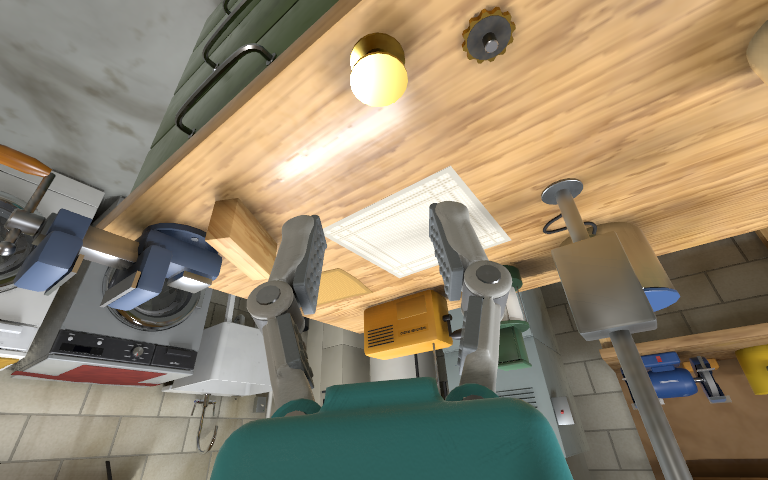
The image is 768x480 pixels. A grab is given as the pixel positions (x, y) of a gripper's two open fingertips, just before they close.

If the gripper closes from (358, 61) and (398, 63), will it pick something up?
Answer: No

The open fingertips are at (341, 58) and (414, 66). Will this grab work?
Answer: Yes

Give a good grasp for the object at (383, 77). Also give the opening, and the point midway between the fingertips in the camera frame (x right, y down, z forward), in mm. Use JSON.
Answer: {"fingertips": [[340, 68], [416, 62]], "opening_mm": 74, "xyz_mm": [-6, -169, 325]}

